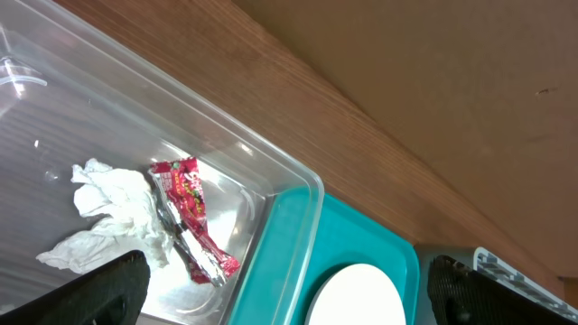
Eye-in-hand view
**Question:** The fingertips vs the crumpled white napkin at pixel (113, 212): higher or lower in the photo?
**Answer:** In the photo, the fingertips appear lower than the crumpled white napkin at pixel (113, 212).

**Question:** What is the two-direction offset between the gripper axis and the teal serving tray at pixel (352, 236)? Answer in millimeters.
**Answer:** Aligning the claw with the teal serving tray at pixel (352, 236) in the gripper's own frame takes 95 millimetres to the right and 221 millimetres down.

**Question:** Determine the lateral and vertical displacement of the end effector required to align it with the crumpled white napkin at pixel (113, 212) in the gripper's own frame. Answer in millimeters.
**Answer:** Move the gripper 161 millimetres to the left and 86 millimetres down.

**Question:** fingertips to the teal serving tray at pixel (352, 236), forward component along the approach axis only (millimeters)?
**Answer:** 279 millimetres from the fingertips.

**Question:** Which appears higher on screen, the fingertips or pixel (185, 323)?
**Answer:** In the photo, the fingertips appear higher than pixel (185, 323).

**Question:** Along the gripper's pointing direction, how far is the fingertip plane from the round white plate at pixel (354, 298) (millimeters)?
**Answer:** About 218 millimetres along the axis.

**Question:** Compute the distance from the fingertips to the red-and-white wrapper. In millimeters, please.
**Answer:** I estimate 212 millimetres.

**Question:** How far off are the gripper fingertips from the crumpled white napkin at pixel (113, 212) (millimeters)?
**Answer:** It's 236 millimetres.

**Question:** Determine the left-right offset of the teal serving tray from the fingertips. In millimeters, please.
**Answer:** My estimate is 95 millimetres to the right.

